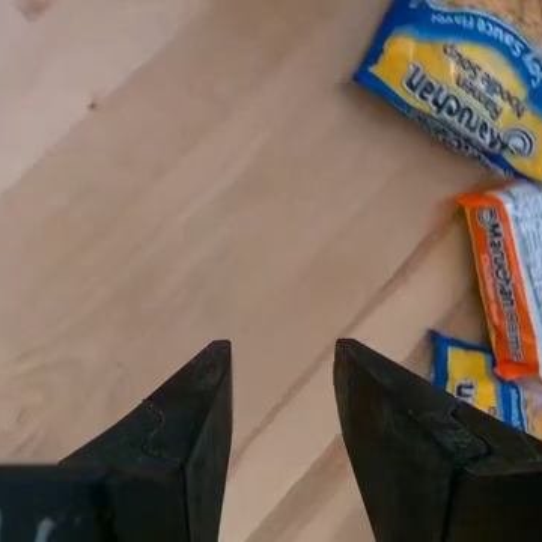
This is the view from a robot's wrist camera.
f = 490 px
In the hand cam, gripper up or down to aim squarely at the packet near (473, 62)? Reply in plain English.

It's up.

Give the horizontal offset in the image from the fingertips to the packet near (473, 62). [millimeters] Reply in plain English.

It's 118 mm to the right.

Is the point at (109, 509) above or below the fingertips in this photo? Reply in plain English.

In the photo, the point at (109, 509) is below the fingertips.

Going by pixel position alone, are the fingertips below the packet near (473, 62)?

Yes.

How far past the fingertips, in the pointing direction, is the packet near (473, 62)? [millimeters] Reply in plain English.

Roughly 197 mm ahead of the tips.

